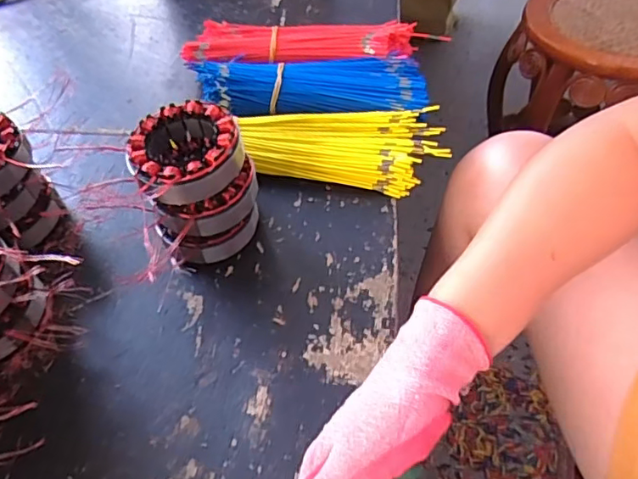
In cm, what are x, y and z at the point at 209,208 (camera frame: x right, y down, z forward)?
(-8.5, -2.5, 42.2)

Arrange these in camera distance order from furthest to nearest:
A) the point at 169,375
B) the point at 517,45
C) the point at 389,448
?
the point at 517,45
the point at 169,375
the point at 389,448

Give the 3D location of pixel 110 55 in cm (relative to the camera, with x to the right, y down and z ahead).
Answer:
(-27.5, -24.3, 69.0)

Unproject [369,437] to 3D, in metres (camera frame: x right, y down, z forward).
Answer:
(0.024, 0.096, 0.287)

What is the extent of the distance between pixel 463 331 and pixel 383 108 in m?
0.293

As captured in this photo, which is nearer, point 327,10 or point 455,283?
point 455,283

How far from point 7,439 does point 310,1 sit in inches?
23.89

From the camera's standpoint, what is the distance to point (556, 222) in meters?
0.332

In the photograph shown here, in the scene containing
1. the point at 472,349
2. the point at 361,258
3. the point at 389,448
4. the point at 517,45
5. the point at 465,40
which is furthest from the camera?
the point at 465,40

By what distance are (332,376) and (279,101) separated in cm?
28.8

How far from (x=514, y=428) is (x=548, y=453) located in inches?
2.21

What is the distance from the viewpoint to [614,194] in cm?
33.3

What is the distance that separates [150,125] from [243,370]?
203mm

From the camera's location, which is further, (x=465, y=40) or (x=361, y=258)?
(x=465, y=40)

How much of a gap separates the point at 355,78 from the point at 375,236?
7.23 inches

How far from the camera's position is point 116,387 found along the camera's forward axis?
0.423 meters

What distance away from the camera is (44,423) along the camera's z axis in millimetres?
408

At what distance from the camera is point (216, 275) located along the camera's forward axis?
475 millimetres

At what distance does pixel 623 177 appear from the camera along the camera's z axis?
1.087ft

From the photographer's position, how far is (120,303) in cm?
46.6

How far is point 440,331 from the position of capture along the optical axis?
31.1cm

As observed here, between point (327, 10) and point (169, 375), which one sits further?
point (327, 10)

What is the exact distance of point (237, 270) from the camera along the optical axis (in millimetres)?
479
